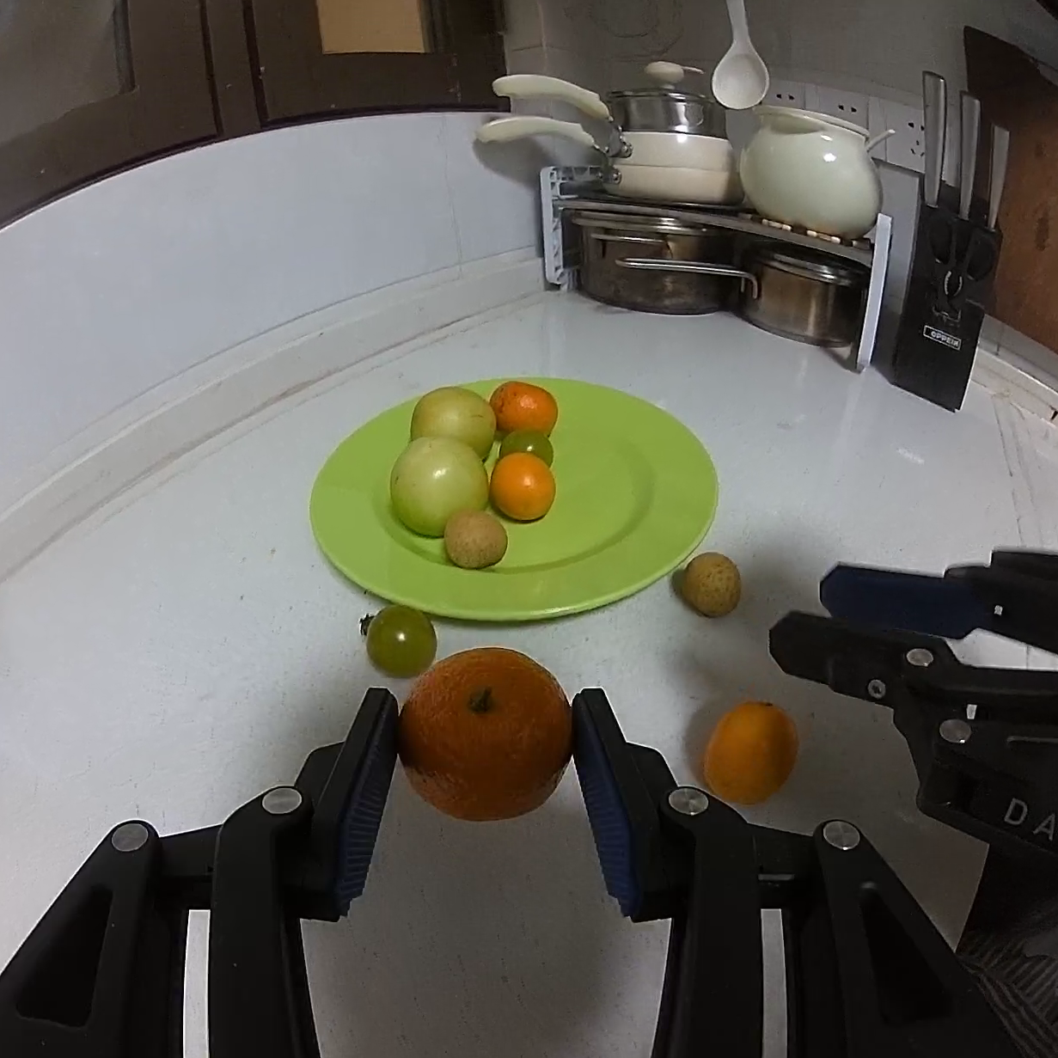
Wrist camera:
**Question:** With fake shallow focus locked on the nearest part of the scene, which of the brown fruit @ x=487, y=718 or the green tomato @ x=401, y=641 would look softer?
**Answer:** the green tomato

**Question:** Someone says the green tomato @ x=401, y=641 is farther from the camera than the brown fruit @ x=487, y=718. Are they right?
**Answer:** yes

